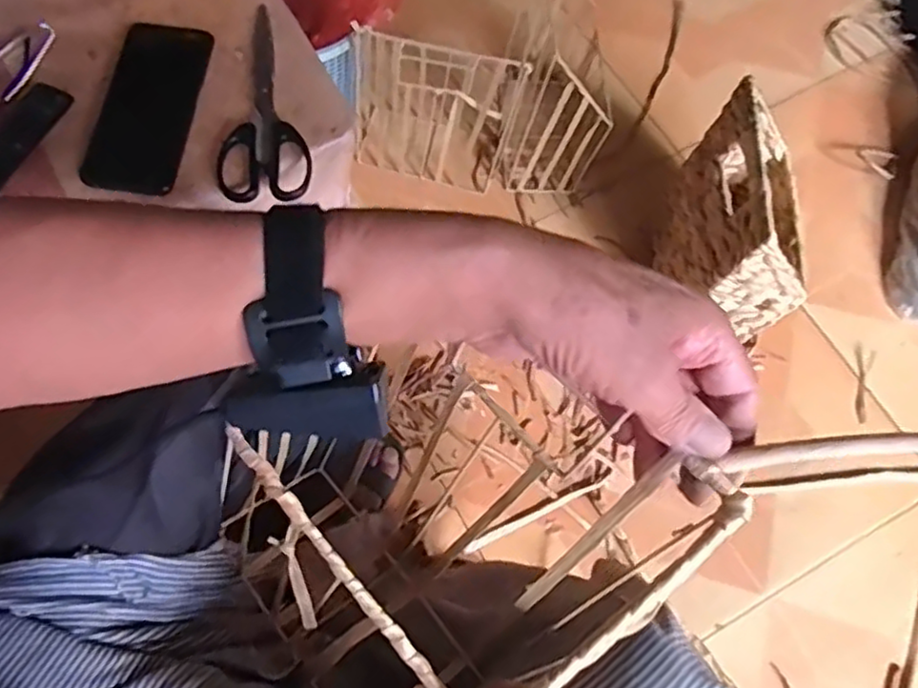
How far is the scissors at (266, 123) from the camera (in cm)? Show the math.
Opposite edges: (268, 11), (220, 191)
Actual size across the line of sight: about 15.8 cm
Size in pixels = sqrt((268 - 220)^2 + (191 - 11)^2) = 186 px
Focal length: about 660 px
Depth = focal length * actual size / size in pixels = 660 * 15.8 / 186 = 56.1 cm
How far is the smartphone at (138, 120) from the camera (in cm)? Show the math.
Opposite edges: (168, 25), (120, 193)
Actual size across the line of sight: about 14.8 cm
Size in pixels = sqrt((168 - 120)^2 + (193 - 25)^2) = 175 px
Depth = focal length * actual size / size in pixels = 660 * 14.8 / 175 = 55.8 cm
